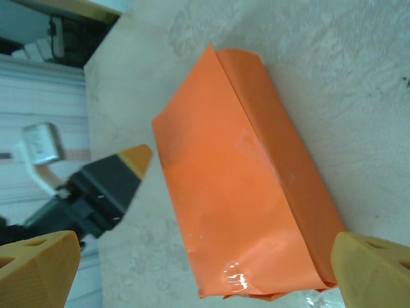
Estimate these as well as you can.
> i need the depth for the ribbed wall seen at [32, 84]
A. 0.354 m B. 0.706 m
B.
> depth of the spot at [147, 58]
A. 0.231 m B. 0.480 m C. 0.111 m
B.
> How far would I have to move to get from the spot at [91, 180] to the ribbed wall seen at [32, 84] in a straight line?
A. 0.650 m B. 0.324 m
A.
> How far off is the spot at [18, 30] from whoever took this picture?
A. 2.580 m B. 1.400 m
A.
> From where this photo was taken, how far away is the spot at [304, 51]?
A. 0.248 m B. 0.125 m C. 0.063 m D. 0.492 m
A.
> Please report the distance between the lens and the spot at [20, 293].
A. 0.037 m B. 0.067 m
B.
